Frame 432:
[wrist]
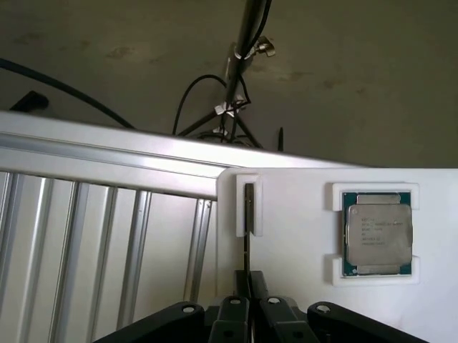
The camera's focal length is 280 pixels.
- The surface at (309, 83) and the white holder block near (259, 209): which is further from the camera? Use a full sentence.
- Between the surface at (309, 83) and the white holder block near (259, 209), the one lying at greater depth is the surface at (309, 83).
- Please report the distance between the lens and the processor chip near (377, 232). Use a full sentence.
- The depth at the processor chip near (377, 232) is 17.1 cm.
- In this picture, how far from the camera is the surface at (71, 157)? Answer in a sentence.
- The camera's distance to the surface at (71, 157) comes out to 18.0 cm.
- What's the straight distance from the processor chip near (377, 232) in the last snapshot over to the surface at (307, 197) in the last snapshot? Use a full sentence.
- The surface at (307, 197) in the last snapshot lies at a distance from the processor chip near (377, 232) in the last snapshot of about 4.7 cm.
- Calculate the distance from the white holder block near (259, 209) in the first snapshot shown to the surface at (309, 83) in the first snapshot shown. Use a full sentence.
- The distance from the white holder block near (259, 209) in the first snapshot shown to the surface at (309, 83) in the first snapshot shown is 106.7 cm.
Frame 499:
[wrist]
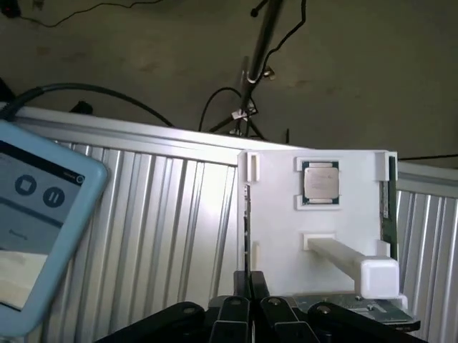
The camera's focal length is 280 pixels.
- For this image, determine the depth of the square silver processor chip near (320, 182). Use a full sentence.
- The z-distance from the camera to the square silver processor chip near (320, 182) is 34.0 cm.
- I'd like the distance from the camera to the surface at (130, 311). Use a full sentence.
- Measured from the camera, the surface at (130, 311) is 34.6 cm away.
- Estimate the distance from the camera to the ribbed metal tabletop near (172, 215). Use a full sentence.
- In this image, the depth of the ribbed metal tabletop near (172, 215) is roughly 35.5 cm.
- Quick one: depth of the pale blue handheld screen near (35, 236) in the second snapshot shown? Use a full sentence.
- The depth at the pale blue handheld screen near (35, 236) in the second snapshot shown is 31.6 cm.
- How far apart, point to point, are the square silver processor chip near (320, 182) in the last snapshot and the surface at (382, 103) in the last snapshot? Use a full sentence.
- As the crow flies, the square silver processor chip near (320, 182) in the last snapshot to the surface at (382, 103) in the last snapshot is 116.1 cm.
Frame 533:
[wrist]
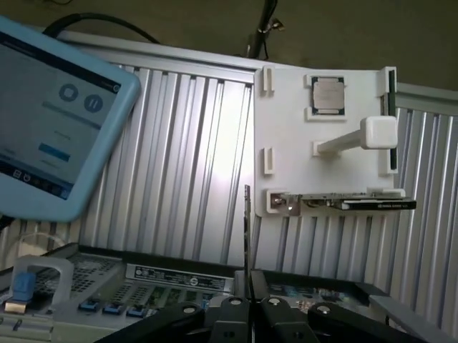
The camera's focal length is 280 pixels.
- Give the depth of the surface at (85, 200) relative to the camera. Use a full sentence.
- In this image, the depth of the surface at (85, 200) is roughly 35.6 cm.
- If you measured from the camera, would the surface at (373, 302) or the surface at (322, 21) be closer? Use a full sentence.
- Comparing how far the surface at (373, 302) and the surface at (322, 21) are from the camera, the nearer is the surface at (373, 302).
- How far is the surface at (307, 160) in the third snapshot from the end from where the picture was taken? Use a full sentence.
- The z-distance from the camera to the surface at (307, 160) in the third snapshot from the end is 19.3 cm.
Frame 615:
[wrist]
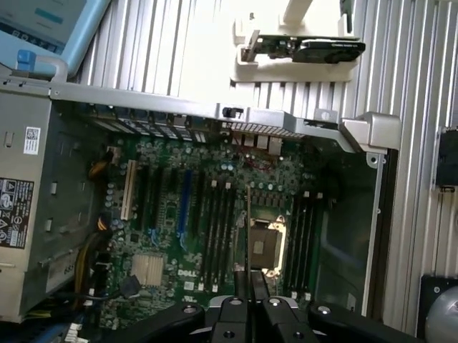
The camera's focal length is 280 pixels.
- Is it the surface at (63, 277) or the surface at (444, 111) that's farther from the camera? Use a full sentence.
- Of the surface at (63, 277) and the surface at (444, 111), the one farther from the camera is the surface at (444, 111).
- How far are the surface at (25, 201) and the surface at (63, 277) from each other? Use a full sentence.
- The distance of the surface at (25, 201) from the surface at (63, 277) is about 12.2 cm.
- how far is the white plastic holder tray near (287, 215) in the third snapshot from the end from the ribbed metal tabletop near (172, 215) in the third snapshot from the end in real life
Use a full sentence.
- Going straight from the ribbed metal tabletop near (172, 215) in the third snapshot from the end to the white plastic holder tray near (287, 215) in the third snapshot from the end covers 14.4 cm.
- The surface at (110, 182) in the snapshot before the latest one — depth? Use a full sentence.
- From where the picture was taken, the surface at (110, 182) in the snapshot before the latest one is about 38.8 cm away.
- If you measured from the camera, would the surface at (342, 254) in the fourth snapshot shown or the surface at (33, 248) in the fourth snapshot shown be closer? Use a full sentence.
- Comparing how far the surface at (342, 254) in the fourth snapshot shown and the surface at (33, 248) in the fourth snapshot shown are from the camera, the nearer is the surface at (33, 248) in the fourth snapshot shown.
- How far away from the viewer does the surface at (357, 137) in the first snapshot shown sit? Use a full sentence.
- The camera's distance to the surface at (357, 137) in the first snapshot shown comes out to 110.8 cm.
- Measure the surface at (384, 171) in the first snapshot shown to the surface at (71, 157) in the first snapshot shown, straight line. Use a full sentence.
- The distance of the surface at (384, 171) in the first snapshot shown from the surface at (71, 157) in the first snapshot shown is about 20.6 cm.
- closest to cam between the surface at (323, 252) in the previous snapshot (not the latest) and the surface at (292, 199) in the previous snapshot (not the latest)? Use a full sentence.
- Comparing how far the surface at (323, 252) in the previous snapshot (not the latest) and the surface at (292, 199) in the previous snapshot (not the latest) are from the camera, the nearer is the surface at (292, 199) in the previous snapshot (not the latest).
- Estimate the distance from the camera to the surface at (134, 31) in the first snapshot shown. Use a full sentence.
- The surface at (134, 31) in the first snapshot shown is at a depth of 105.7 cm.
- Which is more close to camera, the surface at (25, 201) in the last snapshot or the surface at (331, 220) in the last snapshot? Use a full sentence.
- Depth-wise, of the surface at (25, 201) in the last snapshot and the surface at (331, 220) in the last snapshot, the nearer is the surface at (25, 201) in the last snapshot.
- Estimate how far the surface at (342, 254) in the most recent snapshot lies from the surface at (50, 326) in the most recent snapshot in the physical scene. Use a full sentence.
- The actual distance between the surface at (50, 326) in the most recent snapshot and the surface at (342, 254) in the most recent snapshot is close to 37.5 cm.
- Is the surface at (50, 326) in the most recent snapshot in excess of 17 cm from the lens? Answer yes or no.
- yes
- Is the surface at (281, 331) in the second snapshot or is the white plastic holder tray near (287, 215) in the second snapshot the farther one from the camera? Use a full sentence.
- Checking the surface at (281, 331) in the second snapshot against the white plastic holder tray near (287, 215) in the second snapshot, the farther from the camera turns out to be the white plastic holder tray near (287, 215) in the second snapshot.
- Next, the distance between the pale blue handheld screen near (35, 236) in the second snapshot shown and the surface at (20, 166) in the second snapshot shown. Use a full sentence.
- The pale blue handheld screen near (35, 236) in the second snapshot shown and the surface at (20, 166) in the second snapshot shown sit about 8.3 cm from each other.
